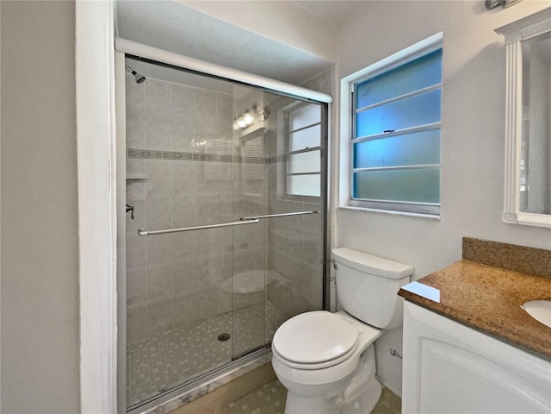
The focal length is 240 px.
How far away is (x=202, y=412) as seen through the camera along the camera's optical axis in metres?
1.34

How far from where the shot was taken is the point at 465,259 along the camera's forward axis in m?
1.11

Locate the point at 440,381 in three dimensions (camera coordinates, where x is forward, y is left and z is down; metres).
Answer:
(0.75, -0.51, 0.54)

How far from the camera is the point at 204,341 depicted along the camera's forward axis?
1854mm

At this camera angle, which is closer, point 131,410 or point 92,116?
point 92,116

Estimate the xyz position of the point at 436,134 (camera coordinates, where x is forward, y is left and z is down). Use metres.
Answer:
(1.32, -0.88, -0.40)

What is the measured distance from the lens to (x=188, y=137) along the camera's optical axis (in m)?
1.94

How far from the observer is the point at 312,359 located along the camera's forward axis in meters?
1.10

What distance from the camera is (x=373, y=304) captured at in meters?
1.34

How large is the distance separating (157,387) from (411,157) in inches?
78.4

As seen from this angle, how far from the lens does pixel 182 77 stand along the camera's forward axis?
59.7 inches

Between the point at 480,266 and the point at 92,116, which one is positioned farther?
the point at 480,266

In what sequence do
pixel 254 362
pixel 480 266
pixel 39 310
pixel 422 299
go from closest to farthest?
pixel 39 310
pixel 422 299
pixel 480 266
pixel 254 362

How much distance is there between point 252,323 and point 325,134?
1.54 meters

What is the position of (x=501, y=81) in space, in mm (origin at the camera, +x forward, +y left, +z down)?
(993, -928, -514)

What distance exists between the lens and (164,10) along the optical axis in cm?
120

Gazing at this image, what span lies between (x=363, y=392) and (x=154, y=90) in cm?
230

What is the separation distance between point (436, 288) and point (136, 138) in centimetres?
192

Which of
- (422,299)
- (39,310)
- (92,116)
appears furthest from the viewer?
(422,299)

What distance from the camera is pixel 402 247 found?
1.37m

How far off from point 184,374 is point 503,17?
7.87 ft

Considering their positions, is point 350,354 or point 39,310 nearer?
point 39,310

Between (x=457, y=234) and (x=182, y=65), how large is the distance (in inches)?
63.1
